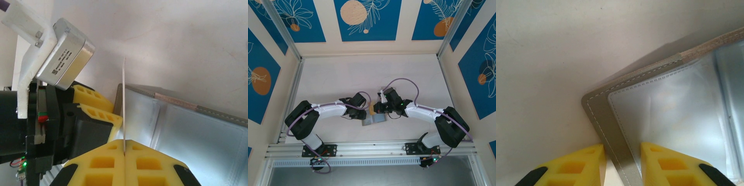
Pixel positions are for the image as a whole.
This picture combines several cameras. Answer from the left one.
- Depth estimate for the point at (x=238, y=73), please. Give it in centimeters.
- 11.8 centimeters from the camera.
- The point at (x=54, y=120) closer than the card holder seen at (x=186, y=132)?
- yes
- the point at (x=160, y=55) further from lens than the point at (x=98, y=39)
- no
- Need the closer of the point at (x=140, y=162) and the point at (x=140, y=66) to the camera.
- The point at (x=140, y=162) is closer.
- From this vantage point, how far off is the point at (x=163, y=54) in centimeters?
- Looks like 15.9 centimeters.
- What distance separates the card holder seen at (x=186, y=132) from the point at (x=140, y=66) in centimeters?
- ~8.6 centimeters
